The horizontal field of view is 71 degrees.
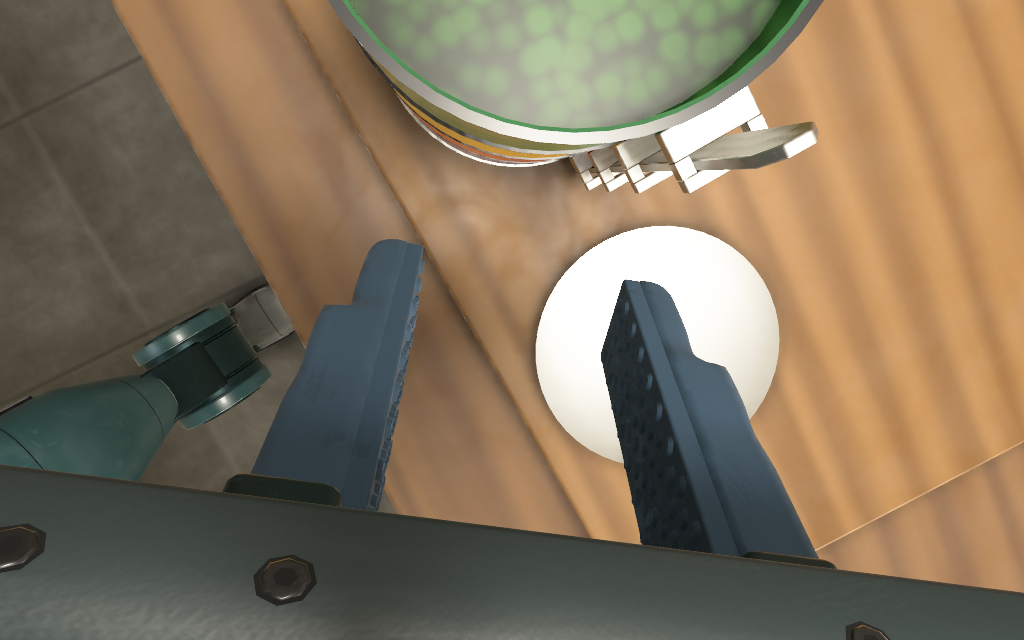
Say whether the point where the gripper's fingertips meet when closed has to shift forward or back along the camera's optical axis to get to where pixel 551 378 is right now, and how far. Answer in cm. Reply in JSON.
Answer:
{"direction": "forward", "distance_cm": 21.7}

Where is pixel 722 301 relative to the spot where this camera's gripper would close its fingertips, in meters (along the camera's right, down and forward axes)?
(0.107, -0.006, 0.214)

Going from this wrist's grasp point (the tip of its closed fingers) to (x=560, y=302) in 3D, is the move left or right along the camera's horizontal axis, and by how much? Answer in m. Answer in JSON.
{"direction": "right", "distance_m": 0.024}

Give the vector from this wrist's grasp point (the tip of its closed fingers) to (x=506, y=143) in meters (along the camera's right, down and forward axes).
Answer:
(-0.002, -0.045, 0.044)

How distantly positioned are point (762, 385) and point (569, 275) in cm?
11.9

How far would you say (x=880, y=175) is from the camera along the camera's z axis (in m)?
0.37

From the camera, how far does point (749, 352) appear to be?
14.67 inches

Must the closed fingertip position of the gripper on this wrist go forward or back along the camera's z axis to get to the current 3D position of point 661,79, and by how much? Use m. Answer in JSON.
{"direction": "forward", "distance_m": 0.025}

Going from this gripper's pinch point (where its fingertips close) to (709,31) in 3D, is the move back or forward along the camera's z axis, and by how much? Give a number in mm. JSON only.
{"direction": "forward", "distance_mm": 23}

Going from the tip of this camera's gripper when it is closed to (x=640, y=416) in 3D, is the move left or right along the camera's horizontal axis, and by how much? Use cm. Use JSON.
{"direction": "right", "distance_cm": 2.1}

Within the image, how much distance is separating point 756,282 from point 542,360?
0.383 feet

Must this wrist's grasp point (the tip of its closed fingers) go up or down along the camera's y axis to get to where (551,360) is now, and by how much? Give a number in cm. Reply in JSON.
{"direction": "down", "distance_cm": 2.5}

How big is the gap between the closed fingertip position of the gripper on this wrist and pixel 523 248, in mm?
214

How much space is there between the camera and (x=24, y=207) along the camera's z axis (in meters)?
1.17

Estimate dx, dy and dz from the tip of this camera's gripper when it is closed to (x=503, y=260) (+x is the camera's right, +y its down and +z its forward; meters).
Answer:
(-0.005, -0.026, 0.212)

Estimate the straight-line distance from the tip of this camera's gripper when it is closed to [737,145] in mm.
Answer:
60

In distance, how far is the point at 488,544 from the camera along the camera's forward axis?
64mm

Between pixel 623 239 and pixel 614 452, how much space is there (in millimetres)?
113

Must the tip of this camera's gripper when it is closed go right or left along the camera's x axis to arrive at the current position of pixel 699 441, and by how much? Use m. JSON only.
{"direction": "right", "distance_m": 0.027}

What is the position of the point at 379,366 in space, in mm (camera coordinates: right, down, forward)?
(-20, 7, 106)
